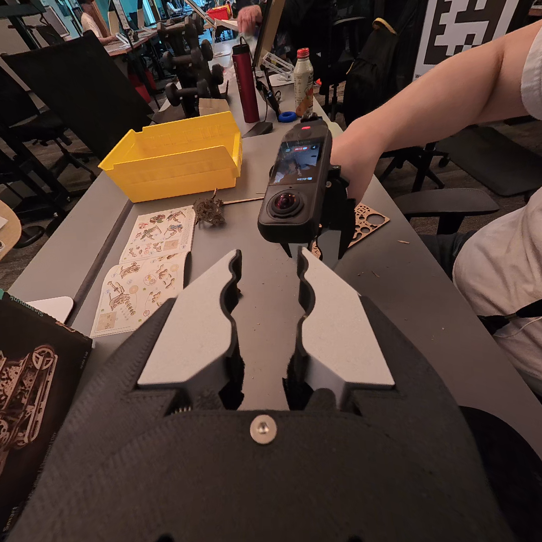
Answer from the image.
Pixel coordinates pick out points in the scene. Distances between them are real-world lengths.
<question>Please give distance of pixel <369, 374> from pixel <478, 126>.</question>
<answer>around 2.75 meters</answer>
<question>closer one? pixel <262, 72> / pixel <13, 414></question>
<answer>pixel <13, 414></answer>
<question>Is pixel <369, 374> or is pixel <12, 266> the farther one from the camera?</question>
<answer>pixel <12, 266></answer>
<question>How far off is pixel <478, 126> from whoever took this picture?</question>
<answer>around 1.87 meters</answer>
<question>I need to know which is nearer the camera, pixel <289, 185> or pixel <316, 81>.</question>
<answer>pixel <289, 185></answer>
<question>Any idea how far pixel <316, 81> is from pixel <289, 185>?</question>
<answer>around 2.00 meters</answer>
